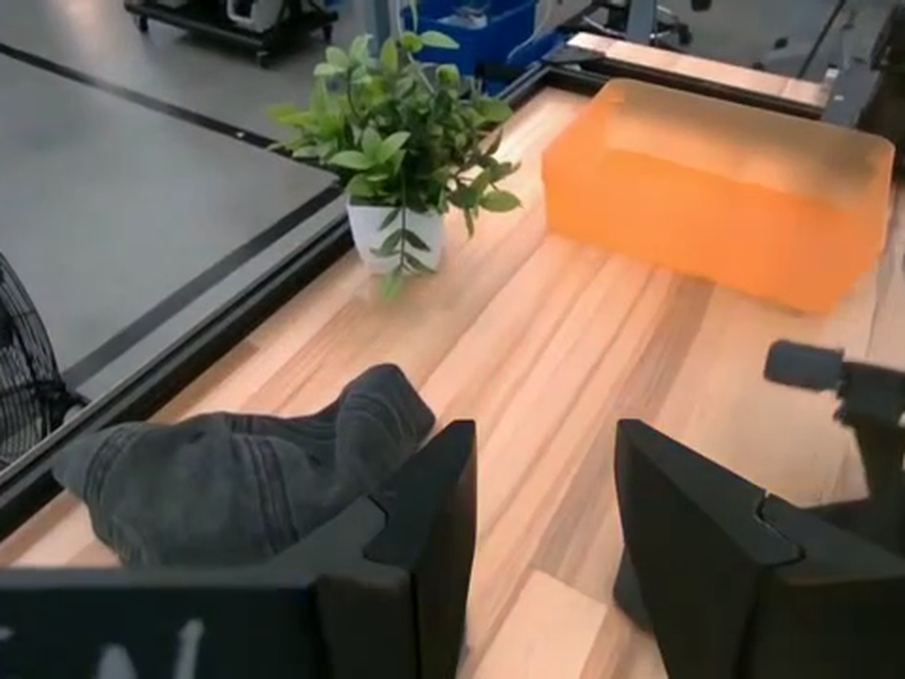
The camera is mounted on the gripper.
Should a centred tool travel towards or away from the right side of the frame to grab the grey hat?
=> away from
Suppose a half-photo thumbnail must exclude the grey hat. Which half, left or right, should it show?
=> right
